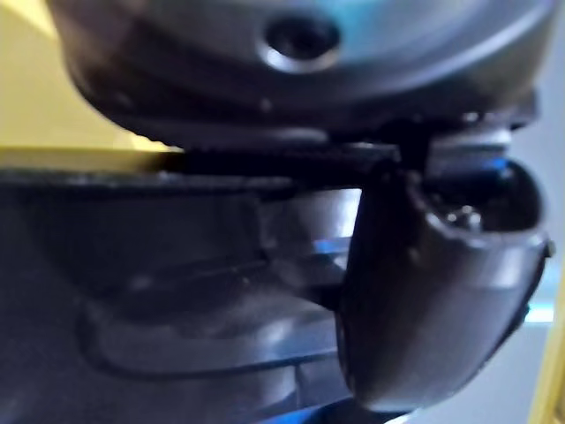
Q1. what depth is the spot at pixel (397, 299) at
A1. about 6.4 centimetres

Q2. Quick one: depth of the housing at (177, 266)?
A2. about 7.4 centimetres

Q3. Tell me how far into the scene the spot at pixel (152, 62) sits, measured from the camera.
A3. about 4.5 centimetres

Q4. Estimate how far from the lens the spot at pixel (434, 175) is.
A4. about 5.3 centimetres

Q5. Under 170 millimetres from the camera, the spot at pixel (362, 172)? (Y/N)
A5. Y

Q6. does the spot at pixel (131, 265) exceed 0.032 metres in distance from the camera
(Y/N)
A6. Y

